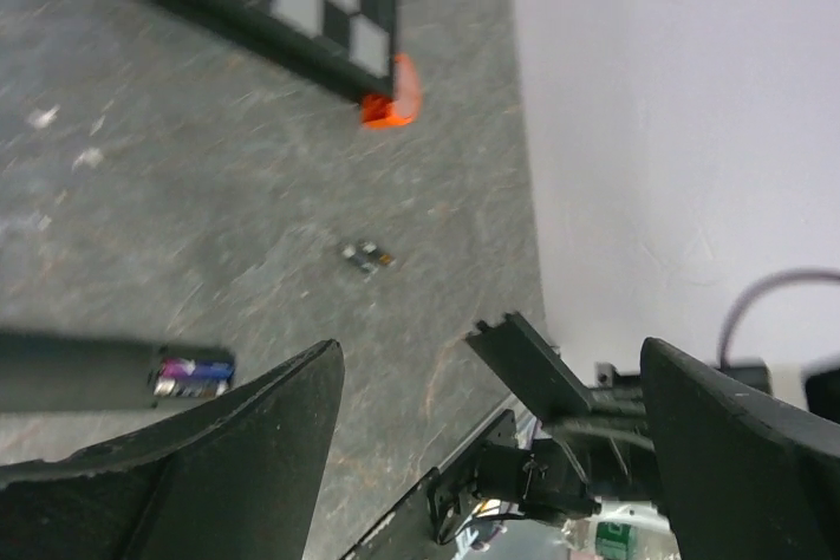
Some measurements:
remaining stroke from the jaw tips to the slim black remote seen at 71,372 (cm) ... 5.0
the slim black remote seen at 71,372 side-to-side offset from the fingertips (cm; use signs: + is left) ... 21.5
